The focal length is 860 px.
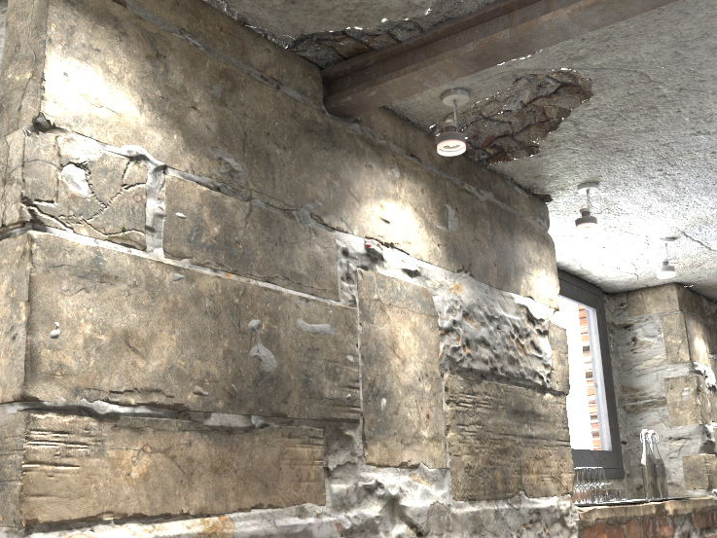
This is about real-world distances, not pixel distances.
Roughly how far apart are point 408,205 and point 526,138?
1.70 feet

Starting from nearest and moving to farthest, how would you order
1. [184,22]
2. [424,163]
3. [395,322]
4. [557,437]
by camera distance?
1. [184,22]
2. [395,322]
3. [424,163]
4. [557,437]

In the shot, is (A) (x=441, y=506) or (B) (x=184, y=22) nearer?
(B) (x=184, y=22)

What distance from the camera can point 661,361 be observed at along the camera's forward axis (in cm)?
438

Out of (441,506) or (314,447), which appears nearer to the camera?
(314,447)

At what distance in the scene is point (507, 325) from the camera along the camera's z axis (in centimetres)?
262

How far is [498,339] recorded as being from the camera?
8.42ft

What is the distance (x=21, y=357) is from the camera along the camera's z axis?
1322mm

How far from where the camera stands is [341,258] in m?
2.04

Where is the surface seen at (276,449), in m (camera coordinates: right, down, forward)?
(-0.16, 0.36, 1.73)

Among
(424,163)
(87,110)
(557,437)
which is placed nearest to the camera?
(87,110)

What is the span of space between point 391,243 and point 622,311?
2.69 meters

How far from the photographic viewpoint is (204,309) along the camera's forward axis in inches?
64.1

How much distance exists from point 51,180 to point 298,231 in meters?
0.62

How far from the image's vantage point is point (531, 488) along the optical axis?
259 centimetres

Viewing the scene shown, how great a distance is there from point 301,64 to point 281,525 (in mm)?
1049

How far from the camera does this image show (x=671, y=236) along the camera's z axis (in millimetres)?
3620

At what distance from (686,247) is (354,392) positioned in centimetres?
238

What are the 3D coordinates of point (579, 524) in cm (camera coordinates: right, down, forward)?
(72, 83, 279)

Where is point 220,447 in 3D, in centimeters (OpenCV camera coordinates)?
(-25, 33, 160)

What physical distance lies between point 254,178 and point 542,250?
1.47 metres

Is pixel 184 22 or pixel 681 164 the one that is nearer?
pixel 184 22

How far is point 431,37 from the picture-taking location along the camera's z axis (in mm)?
1982
